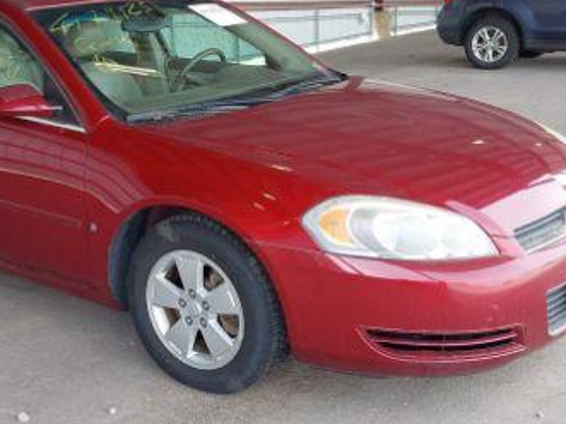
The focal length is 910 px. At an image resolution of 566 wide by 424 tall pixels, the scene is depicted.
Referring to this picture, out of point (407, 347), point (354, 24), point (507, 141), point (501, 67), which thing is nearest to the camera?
point (407, 347)

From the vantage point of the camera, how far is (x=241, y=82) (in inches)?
157

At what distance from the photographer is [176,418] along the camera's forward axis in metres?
3.12

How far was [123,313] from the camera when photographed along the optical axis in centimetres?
403

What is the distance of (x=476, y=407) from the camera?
3.23 meters

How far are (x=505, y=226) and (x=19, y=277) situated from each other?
2.17m

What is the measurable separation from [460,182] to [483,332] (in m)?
0.51

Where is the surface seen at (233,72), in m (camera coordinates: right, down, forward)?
(-0.22, -0.63, 4.08)

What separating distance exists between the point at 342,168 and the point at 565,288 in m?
0.86

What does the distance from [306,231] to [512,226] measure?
0.68 m

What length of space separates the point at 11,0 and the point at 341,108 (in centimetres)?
148

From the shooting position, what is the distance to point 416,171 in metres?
3.12

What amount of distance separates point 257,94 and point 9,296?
153cm

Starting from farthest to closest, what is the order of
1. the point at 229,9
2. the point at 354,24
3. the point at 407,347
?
the point at 354,24
the point at 229,9
the point at 407,347

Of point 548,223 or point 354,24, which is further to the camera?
point 354,24

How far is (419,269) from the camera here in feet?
9.43

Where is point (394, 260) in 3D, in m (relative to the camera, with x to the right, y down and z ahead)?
(0.34, 0.15, 2.88)

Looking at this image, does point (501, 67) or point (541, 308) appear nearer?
point (541, 308)

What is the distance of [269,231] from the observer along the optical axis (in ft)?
9.69

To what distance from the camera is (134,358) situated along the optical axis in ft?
11.8

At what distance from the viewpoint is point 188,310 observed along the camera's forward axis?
10.5ft

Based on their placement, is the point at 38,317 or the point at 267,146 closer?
the point at 267,146

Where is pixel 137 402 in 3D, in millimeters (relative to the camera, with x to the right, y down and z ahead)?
(-522, 687, 3231)
